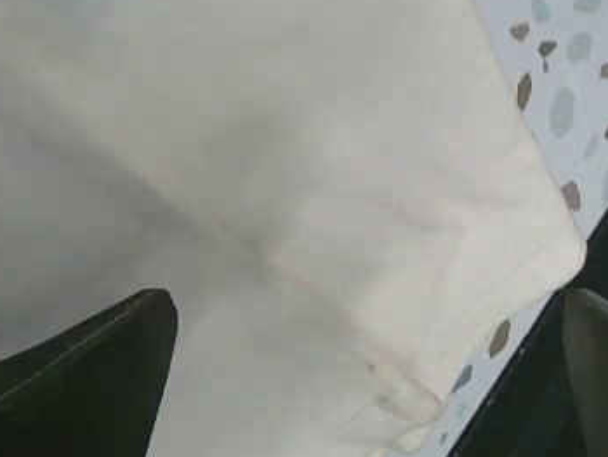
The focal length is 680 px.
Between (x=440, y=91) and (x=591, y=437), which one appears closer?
(x=591, y=437)

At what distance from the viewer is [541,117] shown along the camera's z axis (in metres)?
0.25

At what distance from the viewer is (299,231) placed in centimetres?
20.2

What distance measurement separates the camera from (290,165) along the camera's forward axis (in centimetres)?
19.3

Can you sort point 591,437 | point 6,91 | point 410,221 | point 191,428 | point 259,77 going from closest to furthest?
point 591,437 → point 6,91 → point 259,77 → point 191,428 → point 410,221

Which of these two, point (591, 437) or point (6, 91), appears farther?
point (6, 91)

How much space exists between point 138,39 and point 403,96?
0.08 m

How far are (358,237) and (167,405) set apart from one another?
0.242 ft

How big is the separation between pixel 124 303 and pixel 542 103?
0.18 meters

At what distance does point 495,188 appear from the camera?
0.25 m

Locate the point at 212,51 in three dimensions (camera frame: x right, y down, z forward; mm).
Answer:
(-22, -44, 169)

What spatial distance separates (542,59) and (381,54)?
0.256 ft

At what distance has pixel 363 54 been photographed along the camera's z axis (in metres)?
0.19

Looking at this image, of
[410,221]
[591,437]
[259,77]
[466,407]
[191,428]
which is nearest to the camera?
[591,437]

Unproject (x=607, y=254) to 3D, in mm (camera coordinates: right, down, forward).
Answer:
(144, 13, 306)

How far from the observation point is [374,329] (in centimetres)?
23.2

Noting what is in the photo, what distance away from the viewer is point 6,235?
0.16 metres

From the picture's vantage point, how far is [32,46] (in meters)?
0.15

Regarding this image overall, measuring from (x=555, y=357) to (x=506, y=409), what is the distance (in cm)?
3.5

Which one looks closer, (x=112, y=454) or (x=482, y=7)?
(x=112, y=454)

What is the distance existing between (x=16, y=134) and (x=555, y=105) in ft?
0.62

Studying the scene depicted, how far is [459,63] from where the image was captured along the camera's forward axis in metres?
0.22

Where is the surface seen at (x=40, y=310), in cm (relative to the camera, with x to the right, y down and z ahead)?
(-6.0, 1.9, 16.8)
